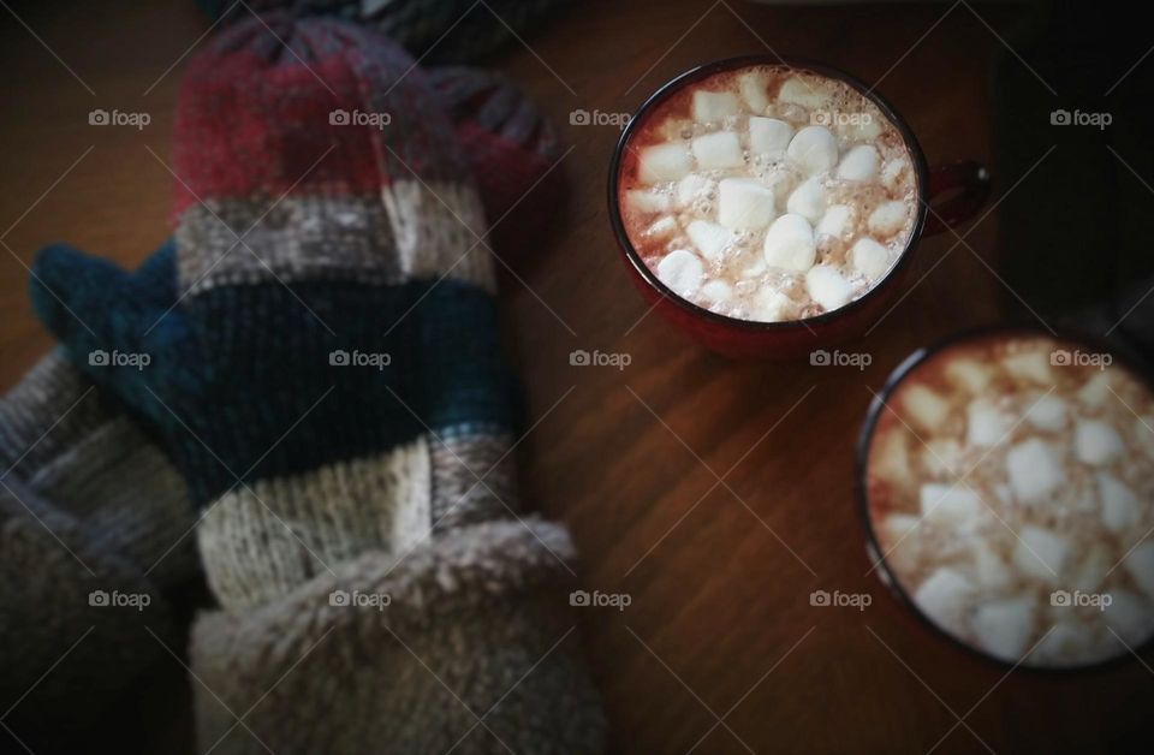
Question: how far the mug handle at [965, 196] from the spot at pixel [1141, 334]
Answer: about 7.7 centimetres

Question: Estimate the camera's range to the spot at pixel [893, 143].
Answer: about 47.4 centimetres

Question: Looking at this photo, what's the depth of the mug rim at [786, 64]?
Answer: about 47.8 centimetres

